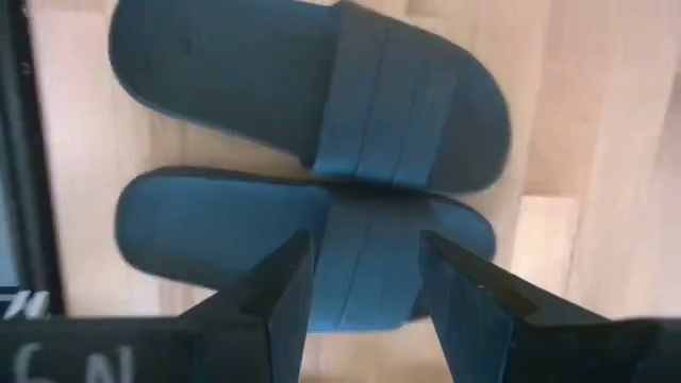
[request] Of point (344,59) and point (154,200), which one is farther from the camera?
[reply] Point (154,200)
[request] what is distance of point (532,273) to the camera
[reply] 25.6 cm
[request] depth from camera for point (580,299)
[reply] 26.2 cm
[request] What's the camera's distance to point (50,73)?
[reply] 21.8 cm
[request] At what distance from the camera does point (318,352) appear?
[reply] 26.1 cm
[request] How much distance lies between point (288,129) and point (154,200), point to point?
[reply] 9.8 cm
[request] Tell me how far it is between point (50,73) and point (532,273).
[reply] 35.7 cm
